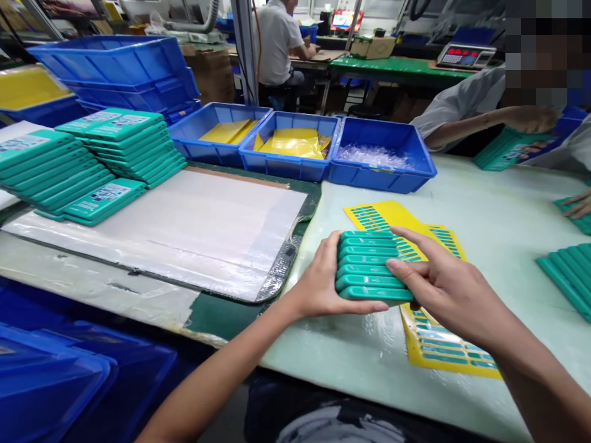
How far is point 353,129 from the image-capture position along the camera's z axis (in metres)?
0.712

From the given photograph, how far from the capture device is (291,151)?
0.603 metres

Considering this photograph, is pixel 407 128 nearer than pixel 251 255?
No

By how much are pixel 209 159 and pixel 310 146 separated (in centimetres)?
31.2

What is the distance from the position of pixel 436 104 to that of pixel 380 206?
1.867 ft

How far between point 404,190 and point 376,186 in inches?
2.95

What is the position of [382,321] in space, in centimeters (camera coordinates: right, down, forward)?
(13.7, 21.1, 31.8)

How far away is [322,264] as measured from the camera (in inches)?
9.97

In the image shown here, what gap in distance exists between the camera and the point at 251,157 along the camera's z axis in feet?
1.696

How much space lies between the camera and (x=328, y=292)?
23.7 centimetres

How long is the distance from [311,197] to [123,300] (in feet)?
1.476

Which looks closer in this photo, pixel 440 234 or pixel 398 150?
pixel 440 234

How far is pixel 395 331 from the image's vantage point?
1.013ft

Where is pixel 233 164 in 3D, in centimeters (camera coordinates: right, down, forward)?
(-18.6, -22.6, 58.2)

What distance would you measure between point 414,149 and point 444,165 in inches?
6.38

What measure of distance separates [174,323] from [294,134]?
782 mm

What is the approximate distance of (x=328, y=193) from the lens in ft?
1.689

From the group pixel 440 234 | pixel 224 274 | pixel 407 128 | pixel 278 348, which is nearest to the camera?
pixel 278 348

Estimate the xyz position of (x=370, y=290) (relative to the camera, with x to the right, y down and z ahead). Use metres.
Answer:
(0.077, 0.094, 0.206)

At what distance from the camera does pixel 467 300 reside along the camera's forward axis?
0.169 metres

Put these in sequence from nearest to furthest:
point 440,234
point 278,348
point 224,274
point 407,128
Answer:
point 278,348 → point 224,274 → point 440,234 → point 407,128

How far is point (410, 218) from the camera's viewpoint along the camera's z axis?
0.479 m

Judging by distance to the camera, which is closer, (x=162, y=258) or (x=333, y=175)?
(x=162, y=258)
